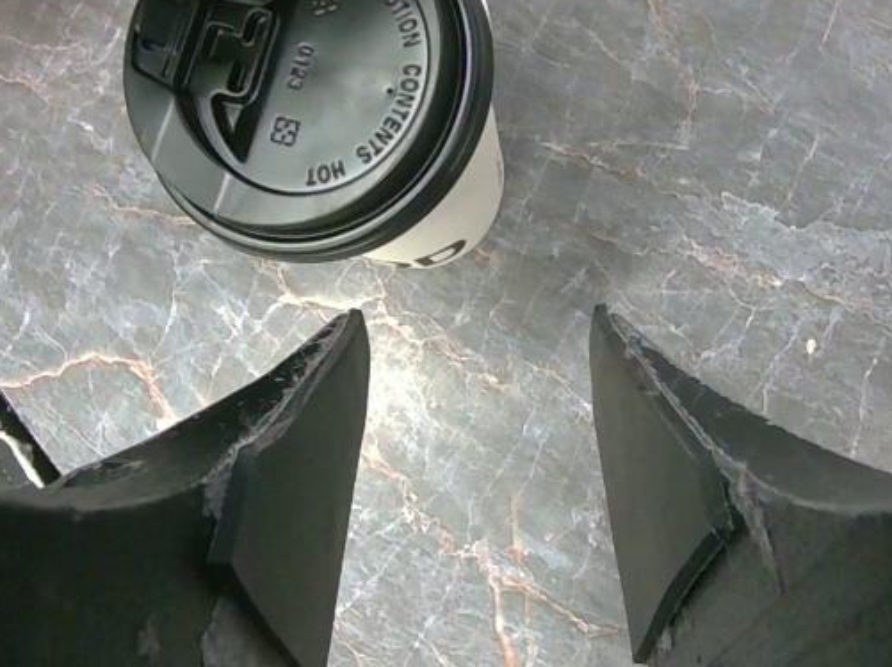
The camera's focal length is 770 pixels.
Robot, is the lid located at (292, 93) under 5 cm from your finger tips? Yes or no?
no
